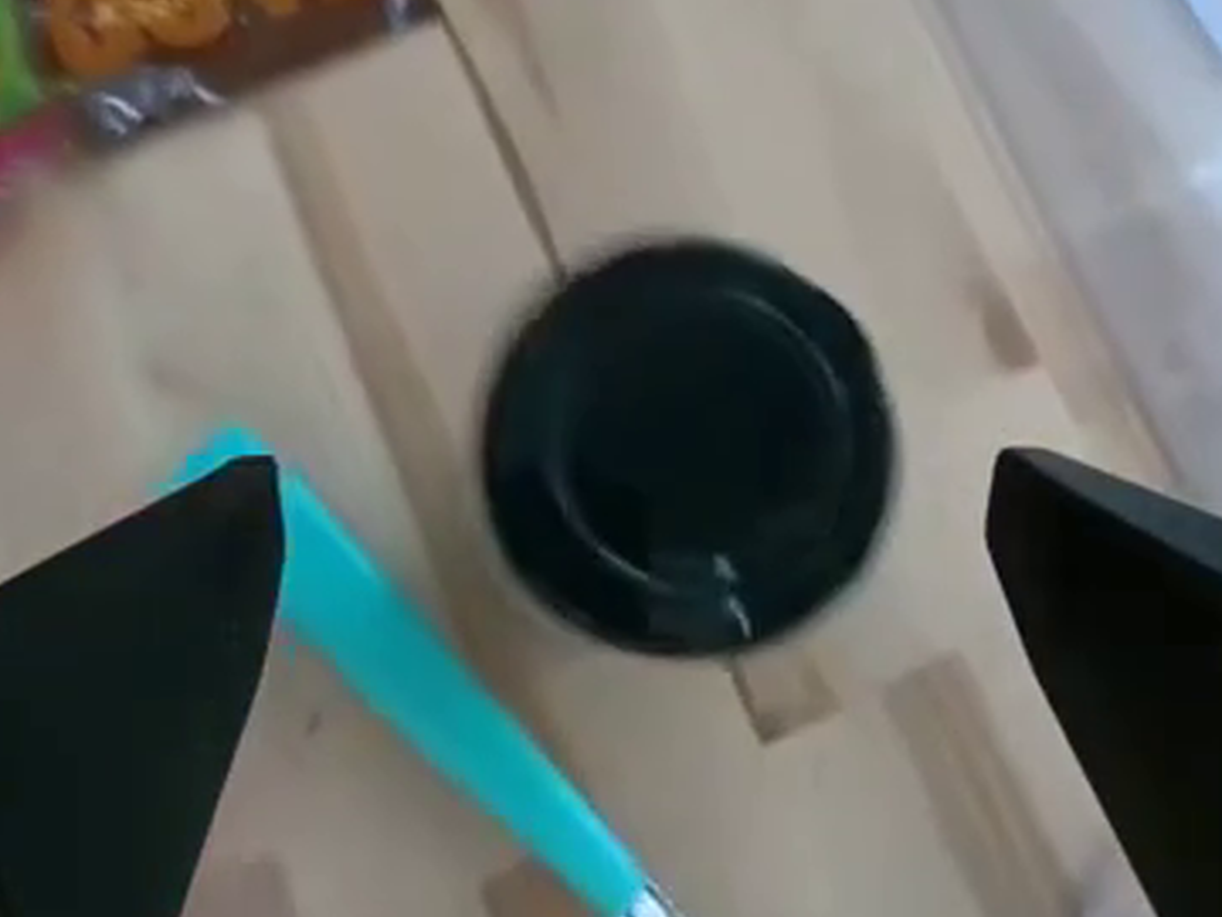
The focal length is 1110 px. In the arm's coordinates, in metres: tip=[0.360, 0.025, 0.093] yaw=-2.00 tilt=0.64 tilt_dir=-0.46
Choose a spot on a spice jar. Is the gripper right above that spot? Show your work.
Spice jar: at (690, 443)
Where the gripper would land: (663, 521)
Error right in the picture ≈ 0.003 m
Error up in the picture ≈ 0.008 m
Picture right, in the arm's axes = (cos(yaw), sin(yaw)) = (cos(-2.00), sin(-2.00)) = (-0.416, -0.909)
Picture up, in the arm's axes = (-sin(yaw), cos(yaw)) = (0.909, -0.416)
Move = error right · picture right + error up · picture up = 0.003 · (-0.416, -0.909) + 0.008 · (0.909, -0.416) = (0.006, -0.006) m
Target = tip + move = (0.360, 0.025) + (0.006, -0.006) = (0.366, 0.019) m
Length of the move = √(0.006² + (-0.006)²) = 0.008 m
Lined up (within 0.02 m)? 0.008 < 0.02, so yes
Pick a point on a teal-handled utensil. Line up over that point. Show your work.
Teal-handled utensil: at (398, 680)
Where the gripper would land: (663, 521)
Error right in the picture ≈ -0.037 m
Error up in the picture ≈ -0.018 m
Picture right, in the arm's axes = (cos(yaw), sin(yaw)) = (cos(-2.00), sin(-2.00)) = (-0.416, -0.909)
Picture up, in the arm's axes = (-sin(yaw), cos(yaw)) = (0.909, -0.416)
Move = error right · picture right + error up · picture up = -0.037 · (-0.416, -0.909) + (-0.018) · (0.909, -0.416) = (-0.001, 0.041) m
Target = tip + move = (0.360, 0.025) + (-0.001, 0.041) = (0.359, 0.066) m
Length of the move = √((-0.001)² + 0.041²) = 0.041 m
Lined up before the move (within 0.02 m)? 0.041 ≥ 0.02, so no
